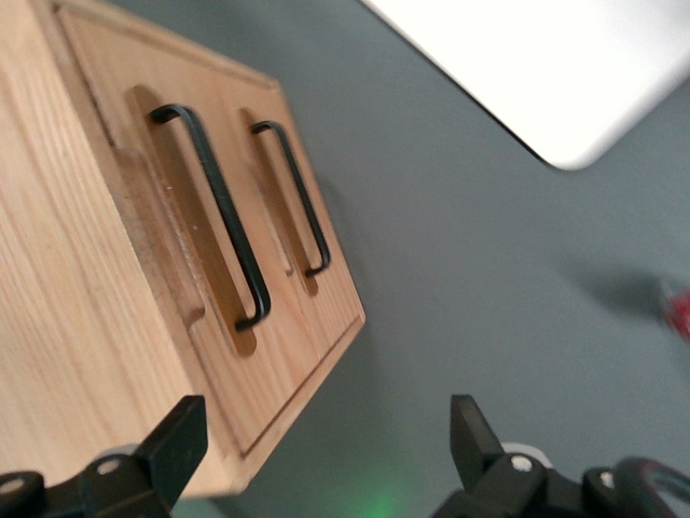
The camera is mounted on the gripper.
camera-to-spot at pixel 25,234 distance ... 10.4 inches
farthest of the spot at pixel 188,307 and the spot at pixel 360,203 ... the spot at pixel 360,203
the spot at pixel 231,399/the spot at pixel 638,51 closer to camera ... the spot at pixel 231,399
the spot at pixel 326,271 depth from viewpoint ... 19.8 inches
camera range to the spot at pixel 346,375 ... 23.8 inches
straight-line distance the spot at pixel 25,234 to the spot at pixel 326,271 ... 11.8 inches
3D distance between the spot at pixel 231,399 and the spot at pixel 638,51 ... 20.3 inches
